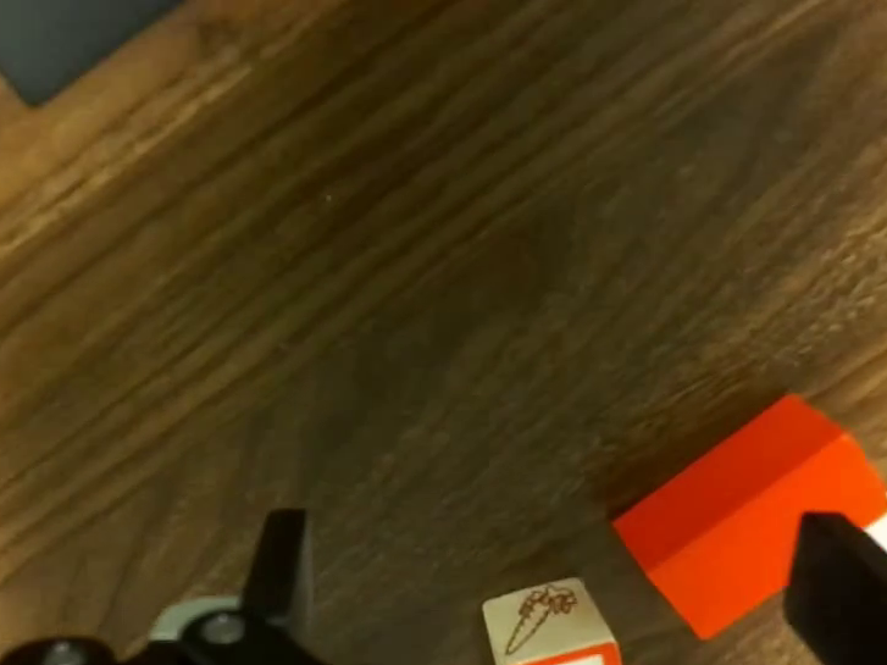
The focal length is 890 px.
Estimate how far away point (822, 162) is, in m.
0.217
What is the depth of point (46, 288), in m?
0.209
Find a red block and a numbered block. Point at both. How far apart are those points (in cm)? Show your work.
Red block: at (705, 532), depth ≈ 22.5 cm
Numbered block: at (553, 644), depth ≈ 23.6 cm
Difference in the image plane ≈ 4.7 cm
Depth difference = 23.6 − 22.5 = 1.1 cm
Distance = √(difference in the image plane² + depth difference²) = √(4.7² + 1.1²) = 4.8 cm
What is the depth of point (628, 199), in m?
0.215
